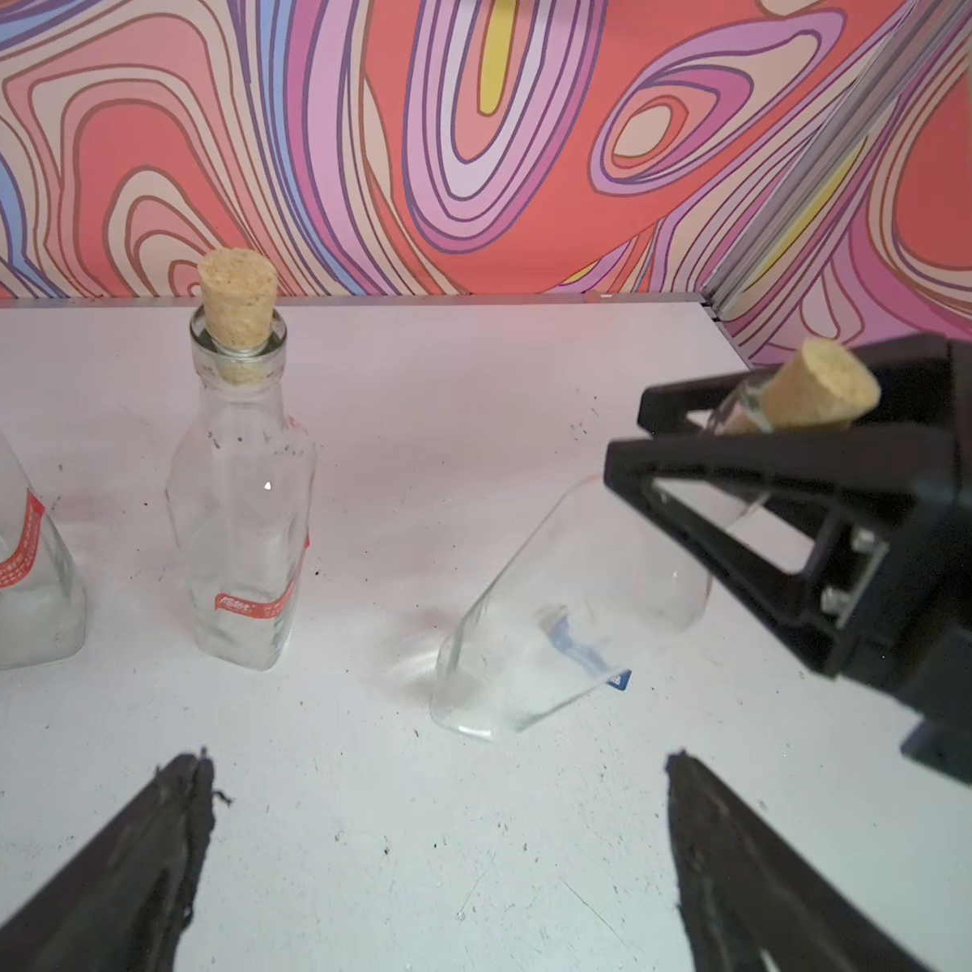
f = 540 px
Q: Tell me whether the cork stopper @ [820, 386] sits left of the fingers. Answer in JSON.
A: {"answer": false}
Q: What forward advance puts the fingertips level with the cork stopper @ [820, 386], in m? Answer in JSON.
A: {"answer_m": 0.070}
